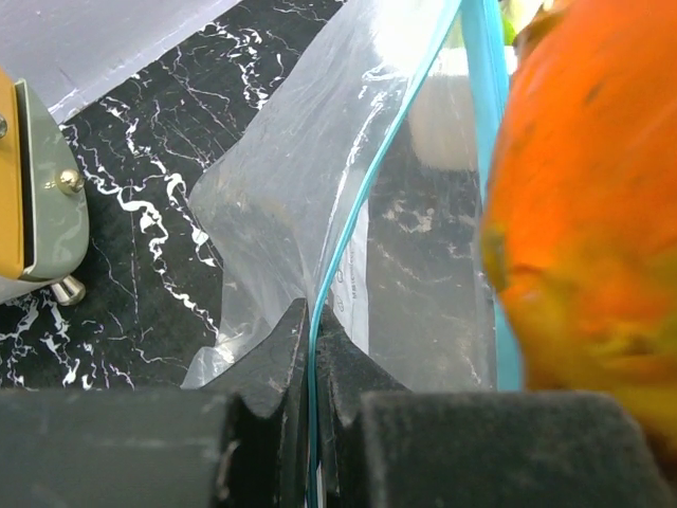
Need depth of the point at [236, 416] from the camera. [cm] 4.1 centimeters.
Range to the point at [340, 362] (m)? 0.098 meters.
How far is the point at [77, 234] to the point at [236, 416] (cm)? 40.5 centimeters.
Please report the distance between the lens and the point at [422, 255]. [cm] 39.3 centimeters.
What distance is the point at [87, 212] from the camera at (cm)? 41.4 centimeters.
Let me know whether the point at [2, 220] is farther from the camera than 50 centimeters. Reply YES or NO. NO.
